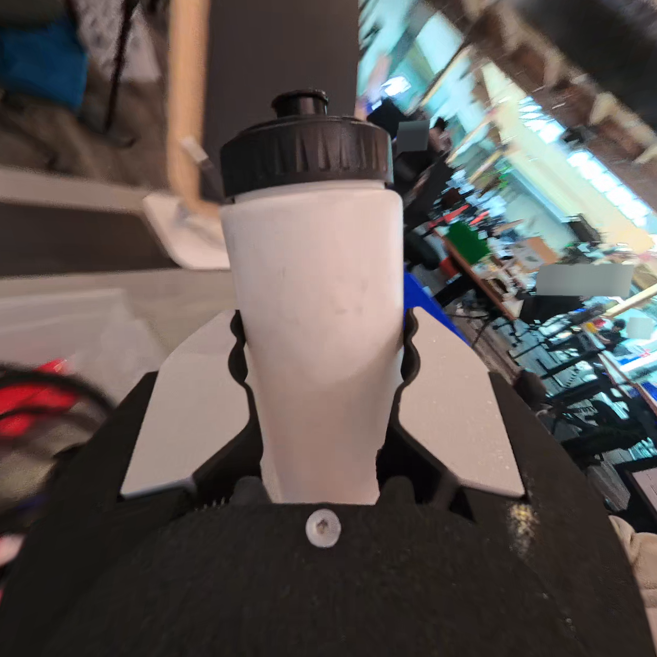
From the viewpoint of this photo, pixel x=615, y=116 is 466.5 cm away.
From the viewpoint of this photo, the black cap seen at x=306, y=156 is 8.3 cm away.
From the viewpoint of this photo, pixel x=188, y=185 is 32.4 cm away.
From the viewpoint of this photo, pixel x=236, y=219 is 9.3 cm away.
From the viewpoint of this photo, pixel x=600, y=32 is 289.9 cm away.
